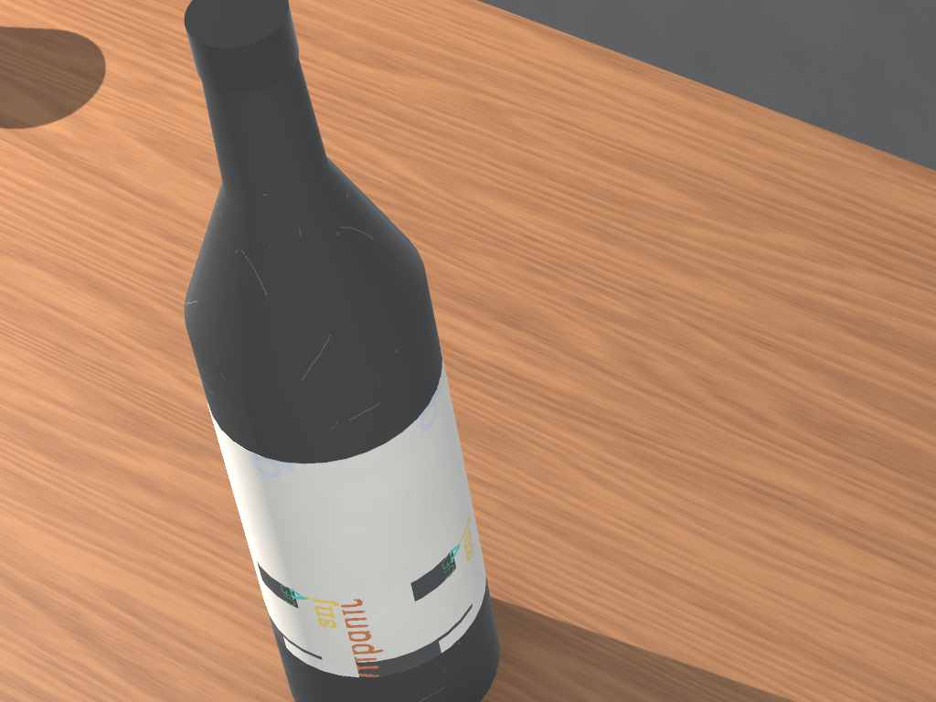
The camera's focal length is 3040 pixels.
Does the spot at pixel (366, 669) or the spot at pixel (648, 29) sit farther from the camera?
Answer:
the spot at pixel (648, 29)
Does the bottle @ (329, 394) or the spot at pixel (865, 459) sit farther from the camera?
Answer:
the spot at pixel (865, 459)
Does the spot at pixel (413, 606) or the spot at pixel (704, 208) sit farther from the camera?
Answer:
the spot at pixel (704, 208)
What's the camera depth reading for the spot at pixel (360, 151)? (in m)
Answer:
1.258 m
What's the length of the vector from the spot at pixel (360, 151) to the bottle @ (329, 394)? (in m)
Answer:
0.352 m
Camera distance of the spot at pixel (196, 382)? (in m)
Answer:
1.180 m
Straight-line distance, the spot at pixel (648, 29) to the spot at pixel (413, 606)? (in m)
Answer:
0.704 m
